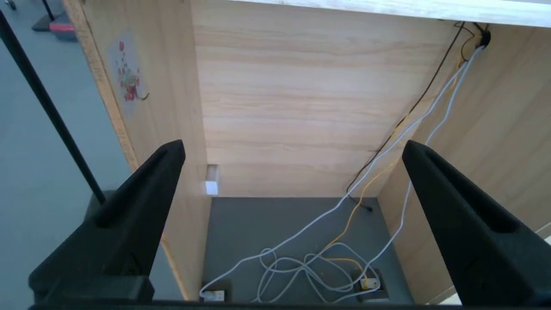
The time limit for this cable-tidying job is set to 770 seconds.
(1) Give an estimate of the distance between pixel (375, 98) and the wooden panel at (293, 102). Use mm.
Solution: 265
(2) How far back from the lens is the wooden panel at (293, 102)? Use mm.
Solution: 912
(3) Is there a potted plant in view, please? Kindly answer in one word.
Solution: No
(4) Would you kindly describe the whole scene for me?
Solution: The view looks down between two black gripper fingers into an open space enclosed by light wooden panels. White and yellow cables run down from the upper right and lie in loops on the grey floor. A small decorated sticker and a hook are on the left panel.
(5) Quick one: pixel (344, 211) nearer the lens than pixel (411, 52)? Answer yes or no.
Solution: No
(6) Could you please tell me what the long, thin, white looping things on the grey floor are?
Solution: Cables
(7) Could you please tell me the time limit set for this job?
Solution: The time limit for this job is 770 seconds.
